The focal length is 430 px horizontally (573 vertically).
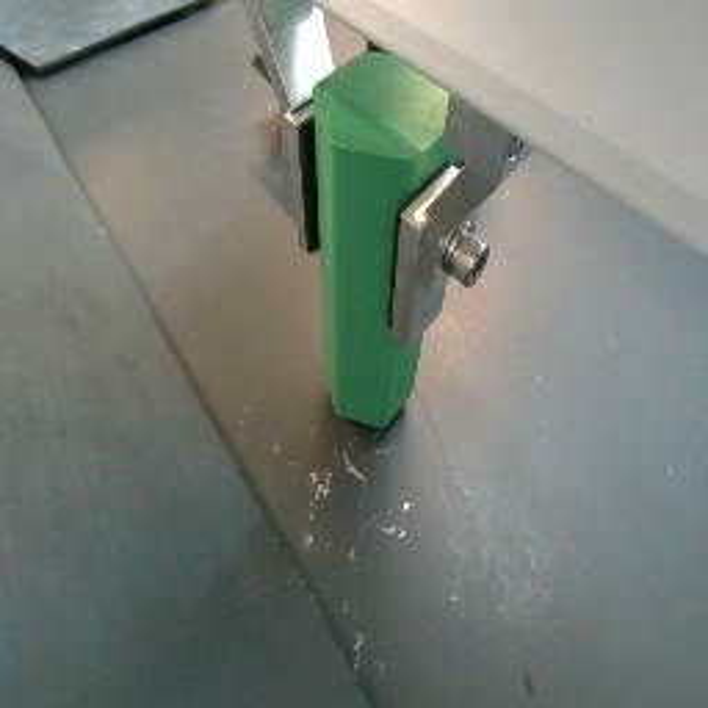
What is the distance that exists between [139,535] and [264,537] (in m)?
0.04

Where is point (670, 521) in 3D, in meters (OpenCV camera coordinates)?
(0.131, 0.051, 0.172)

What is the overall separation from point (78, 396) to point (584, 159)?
15.8cm

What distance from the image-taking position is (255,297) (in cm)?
23.1

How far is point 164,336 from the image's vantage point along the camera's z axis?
8.69 inches

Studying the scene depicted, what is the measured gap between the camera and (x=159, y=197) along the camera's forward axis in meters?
0.27

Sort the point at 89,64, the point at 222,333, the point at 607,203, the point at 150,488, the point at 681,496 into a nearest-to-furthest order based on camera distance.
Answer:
the point at 150,488 → the point at 681,496 → the point at 222,333 → the point at 607,203 → the point at 89,64

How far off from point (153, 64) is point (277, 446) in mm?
287

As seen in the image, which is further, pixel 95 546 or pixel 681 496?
pixel 681 496

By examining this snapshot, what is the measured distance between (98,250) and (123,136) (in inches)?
4.41

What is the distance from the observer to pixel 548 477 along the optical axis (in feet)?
0.60

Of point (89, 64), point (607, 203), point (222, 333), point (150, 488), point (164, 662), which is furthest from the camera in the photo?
point (89, 64)

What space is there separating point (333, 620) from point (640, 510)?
0.13 meters

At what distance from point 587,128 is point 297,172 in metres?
0.09

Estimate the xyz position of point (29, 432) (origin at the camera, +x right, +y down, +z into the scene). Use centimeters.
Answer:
(-9.6, 1.8, 12.9)

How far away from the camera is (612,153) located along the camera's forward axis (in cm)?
6.3

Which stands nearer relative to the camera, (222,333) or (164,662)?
(164,662)

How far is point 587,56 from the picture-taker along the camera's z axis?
62 mm

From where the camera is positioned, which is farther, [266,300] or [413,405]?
[266,300]

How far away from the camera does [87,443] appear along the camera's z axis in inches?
5.47

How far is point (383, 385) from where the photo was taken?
166 mm

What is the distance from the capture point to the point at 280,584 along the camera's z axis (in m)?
0.15

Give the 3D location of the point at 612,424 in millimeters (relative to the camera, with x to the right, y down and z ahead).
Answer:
(120, 24, 192)
